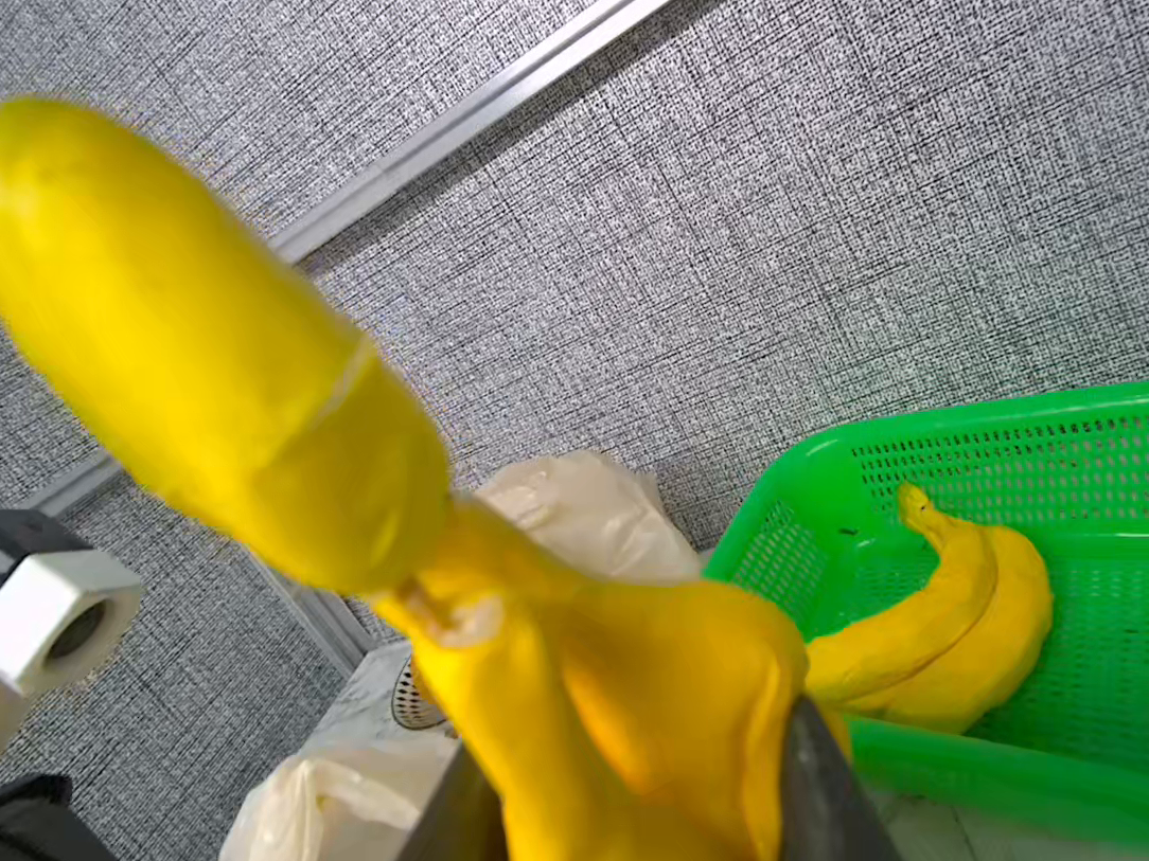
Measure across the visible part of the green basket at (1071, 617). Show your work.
Physical span ≈ 24.7 cm
Opposite edges: (1043, 396), (1099, 839)
Span in the image = sqrt((1099 - 1043)^2 + (839 - 396)^2) = 447 px
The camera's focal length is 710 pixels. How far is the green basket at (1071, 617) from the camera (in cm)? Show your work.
Distance = focal length * physical span / span in the image = 710 * 24.7 / 447 = 39.2 cm
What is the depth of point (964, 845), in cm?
38.9
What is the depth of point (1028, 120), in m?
0.545
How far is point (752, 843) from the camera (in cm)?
8.2
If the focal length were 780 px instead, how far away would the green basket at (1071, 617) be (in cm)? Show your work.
Distance = focal length * physical span / span in the image = 780 * 24.7 / 447 = 43.1 cm
